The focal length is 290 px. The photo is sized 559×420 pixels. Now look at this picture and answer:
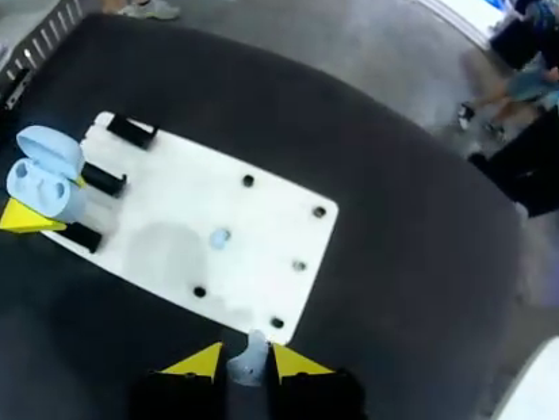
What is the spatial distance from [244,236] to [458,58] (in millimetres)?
2289

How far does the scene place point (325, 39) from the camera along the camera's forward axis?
4.501 feet

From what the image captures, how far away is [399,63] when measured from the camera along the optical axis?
4.756 feet

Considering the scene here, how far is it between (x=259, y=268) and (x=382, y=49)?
1693mm

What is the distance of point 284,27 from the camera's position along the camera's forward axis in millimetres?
1341

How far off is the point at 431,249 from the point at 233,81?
318 mm

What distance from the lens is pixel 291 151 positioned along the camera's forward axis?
1.038ft

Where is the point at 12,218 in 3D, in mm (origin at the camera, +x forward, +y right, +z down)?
(112, -153, -1)

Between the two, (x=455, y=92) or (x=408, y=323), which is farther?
(x=455, y=92)

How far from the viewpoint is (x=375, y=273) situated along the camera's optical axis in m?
0.300

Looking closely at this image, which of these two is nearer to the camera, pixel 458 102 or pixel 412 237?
pixel 412 237

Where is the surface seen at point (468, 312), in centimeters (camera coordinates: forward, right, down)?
(31.1, 26.3, 12.9)

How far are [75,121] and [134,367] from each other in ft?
0.965

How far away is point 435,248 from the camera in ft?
1.061

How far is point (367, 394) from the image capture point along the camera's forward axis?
0.862ft

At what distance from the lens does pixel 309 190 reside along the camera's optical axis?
0.997 ft

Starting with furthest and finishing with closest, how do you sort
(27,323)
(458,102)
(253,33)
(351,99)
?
(458,102) > (253,33) > (351,99) > (27,323)

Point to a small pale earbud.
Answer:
(248, 363)
